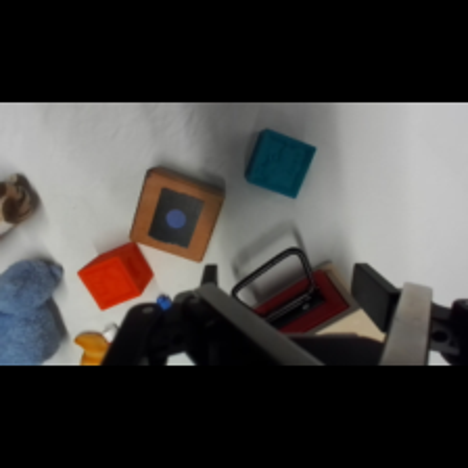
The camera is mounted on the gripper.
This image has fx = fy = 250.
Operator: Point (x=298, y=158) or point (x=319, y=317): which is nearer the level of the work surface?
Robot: point (x=298, y=158)
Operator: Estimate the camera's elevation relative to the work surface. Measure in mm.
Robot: 317
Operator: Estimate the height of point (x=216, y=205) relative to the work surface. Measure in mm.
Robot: 38
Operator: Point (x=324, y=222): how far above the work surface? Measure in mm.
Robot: 0
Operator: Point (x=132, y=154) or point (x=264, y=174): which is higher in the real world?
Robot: point (x=264, y=174)
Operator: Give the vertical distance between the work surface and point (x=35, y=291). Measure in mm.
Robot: 43
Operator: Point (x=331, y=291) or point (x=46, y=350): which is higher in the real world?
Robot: point (x=331, y=291)
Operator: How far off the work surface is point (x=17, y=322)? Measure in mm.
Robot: 47
